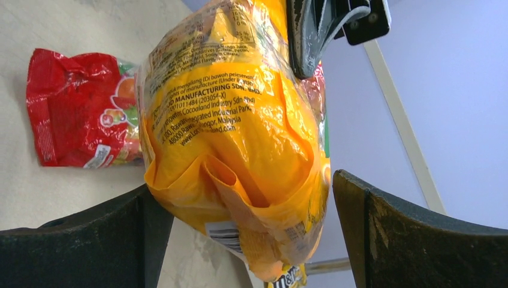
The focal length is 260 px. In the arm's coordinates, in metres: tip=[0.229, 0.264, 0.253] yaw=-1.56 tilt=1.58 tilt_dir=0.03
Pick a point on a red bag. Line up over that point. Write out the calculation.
Red bag: at (79, 86)
Where the gripper would land: (51, 253)
Error right in the image ≈ -0.065 m (measured parallel to the ground, though from here the point appears right of the landing spot)
Error up in the image ≈ 0.169 m
Image right, in the arm's axes = (cos(yaw), sin(yaw)) = (cos(-1.56), sin(-1.56)) = (0.011, -1.000)
Image up, in the arm's axes = (-sin(yaw), cos(yaw)) = (1.000, 0.011)
Move = error right × image right + error up × image up = -0.065 × (0.011, -1.000) + 0.169 × (1.000, 0.011) = (0.168, 0.067) m
Goal = tip + move = (0.229, 0.264) + (0.168, 0.067) = (0.397, 0.331) m
Distance to move = √(0.168² + 0.067²) = 0.181 m
Lined up before moving (within 0.02 m)? 0.181 ≥ 0.02, so no
